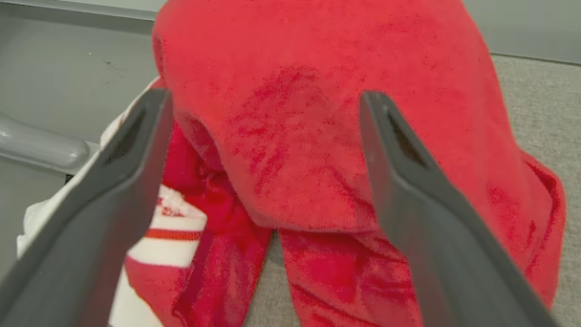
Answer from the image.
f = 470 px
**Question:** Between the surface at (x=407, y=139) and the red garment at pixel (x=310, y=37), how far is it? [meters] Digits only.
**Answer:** 0.062

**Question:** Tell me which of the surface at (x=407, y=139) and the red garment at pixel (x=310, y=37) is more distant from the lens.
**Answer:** red garment at pixel (x=310, y=37)

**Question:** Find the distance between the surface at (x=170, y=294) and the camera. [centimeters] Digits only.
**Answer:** 16.4

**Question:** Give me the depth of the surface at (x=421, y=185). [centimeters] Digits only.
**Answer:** 8.2

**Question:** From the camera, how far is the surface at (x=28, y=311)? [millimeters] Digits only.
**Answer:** 60

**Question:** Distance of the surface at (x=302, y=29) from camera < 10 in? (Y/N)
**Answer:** Y

